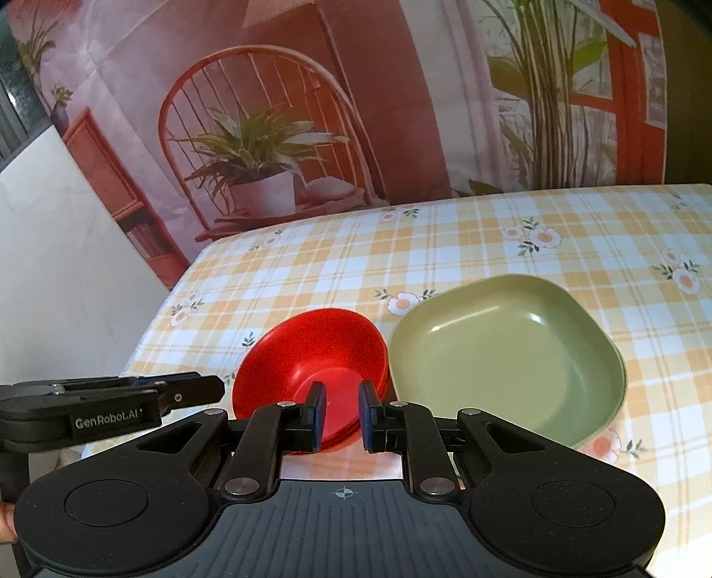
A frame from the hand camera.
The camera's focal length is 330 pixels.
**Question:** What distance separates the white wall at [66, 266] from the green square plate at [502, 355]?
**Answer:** Roughly 44.6 inches.

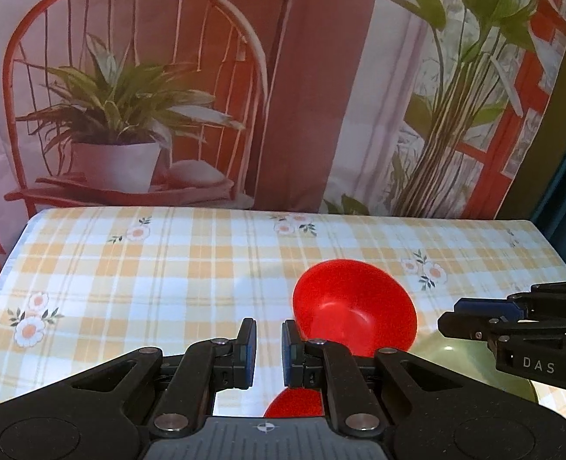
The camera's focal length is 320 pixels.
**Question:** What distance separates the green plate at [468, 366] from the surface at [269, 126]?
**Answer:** Roughly 15.7 inches.

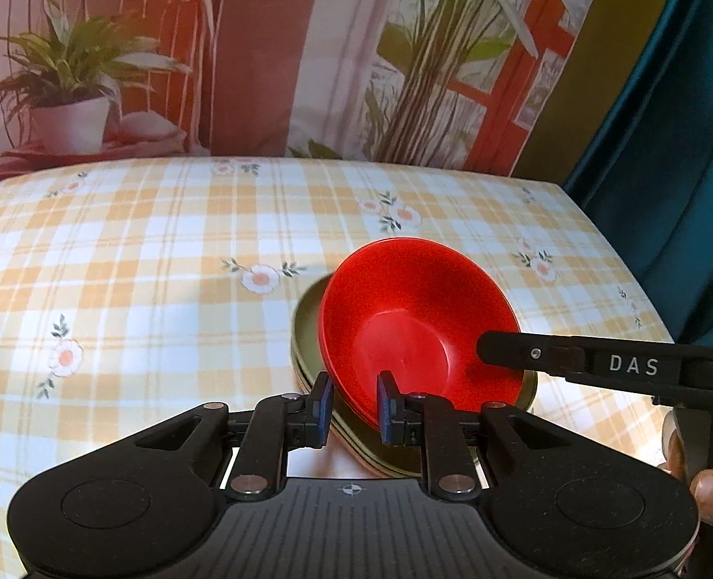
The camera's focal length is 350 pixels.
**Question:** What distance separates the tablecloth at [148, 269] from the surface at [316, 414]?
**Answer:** Roughly 9.1 inches.

